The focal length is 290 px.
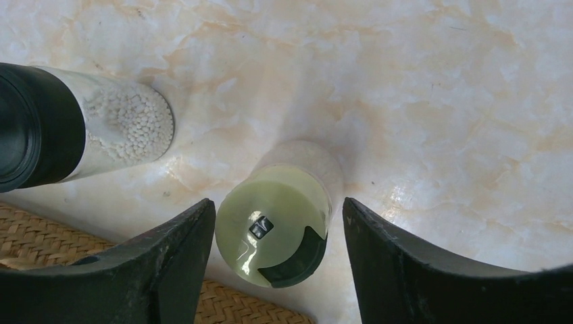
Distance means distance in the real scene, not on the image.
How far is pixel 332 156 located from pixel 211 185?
100 mm

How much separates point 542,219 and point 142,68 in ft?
1.031

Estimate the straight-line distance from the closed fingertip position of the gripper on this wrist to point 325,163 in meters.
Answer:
0.068

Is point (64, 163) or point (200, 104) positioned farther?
point (200, 104)

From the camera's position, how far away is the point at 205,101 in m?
0.227

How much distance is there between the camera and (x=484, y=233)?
0.677 feet

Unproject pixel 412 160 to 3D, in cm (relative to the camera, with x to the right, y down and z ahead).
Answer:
(8.9, -0.3, 20.7)

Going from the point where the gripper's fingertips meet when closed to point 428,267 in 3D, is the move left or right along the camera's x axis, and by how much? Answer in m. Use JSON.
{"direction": "right", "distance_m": 0.037}

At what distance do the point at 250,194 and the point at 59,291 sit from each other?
0.076m

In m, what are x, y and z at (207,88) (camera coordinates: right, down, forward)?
(-0.061, -0.058, 0.224)

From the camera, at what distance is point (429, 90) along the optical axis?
198 millimetres

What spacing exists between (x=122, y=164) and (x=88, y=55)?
0.109m

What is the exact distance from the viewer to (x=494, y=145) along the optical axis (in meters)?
0.196

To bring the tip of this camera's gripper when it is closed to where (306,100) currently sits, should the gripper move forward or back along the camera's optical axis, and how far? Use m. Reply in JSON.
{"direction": "forward", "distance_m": 0.064}

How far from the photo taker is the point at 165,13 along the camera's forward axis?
8.71 inches

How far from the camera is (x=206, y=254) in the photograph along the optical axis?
12.8cm

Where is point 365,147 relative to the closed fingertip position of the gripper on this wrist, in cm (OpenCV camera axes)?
(6.1, -3.2, 6.2)

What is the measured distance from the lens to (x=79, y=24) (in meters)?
0.235

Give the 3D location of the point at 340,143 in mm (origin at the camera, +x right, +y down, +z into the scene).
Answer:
(39, -15, 214)

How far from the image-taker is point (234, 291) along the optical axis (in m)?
0.238

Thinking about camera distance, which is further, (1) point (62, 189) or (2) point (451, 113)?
(1) point (62, 189)

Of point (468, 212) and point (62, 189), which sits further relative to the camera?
point (62, 189)

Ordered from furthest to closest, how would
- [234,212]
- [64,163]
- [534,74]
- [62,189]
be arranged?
[62,189], [534,74], [64,163], [234,212]

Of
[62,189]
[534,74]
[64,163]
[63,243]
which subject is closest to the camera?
[64,163]

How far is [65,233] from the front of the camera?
9.66 inches

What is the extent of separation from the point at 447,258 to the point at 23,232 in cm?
30.1

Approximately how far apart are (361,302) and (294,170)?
5.9 cm
